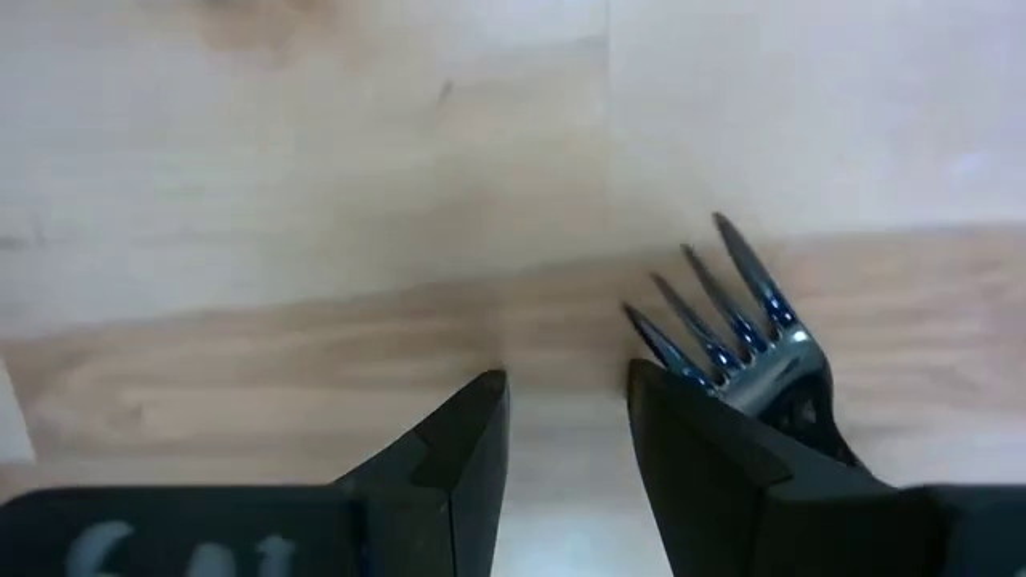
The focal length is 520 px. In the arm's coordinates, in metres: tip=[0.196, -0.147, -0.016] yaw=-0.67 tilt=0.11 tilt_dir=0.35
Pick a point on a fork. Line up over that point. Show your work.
Fork: pixel (767, 377)
Where the gripper would land: (565, 382)
Error right in the image ≈ 0.040 m
Error up in the image ≈ 0.004 m
Image right, in the arm's axes = (cos(yaw), sin(yaw)) = (cos(-0.67), sin(-0.67)) = (0.784, -0.621)
Image up, in the arm's axes = (-sin(yaw), cos(yaw)) = (0.621, 0.784)
Move = error right · image right + error up · image up = 0.040 · (0.784, -0.621) + 0.004 · (0.621, 0.784) = (0.034, -0.022) m
Target = tip + move = (0.196, -0.147) + (0.034, -0.022) = (0.230, -0.169) m
Length of the move = √(0.034² + (-0.022)²) = 0.040 m
Lined up to begin with (within 0.02 m)? 0.040 ≥ 0.02, so no
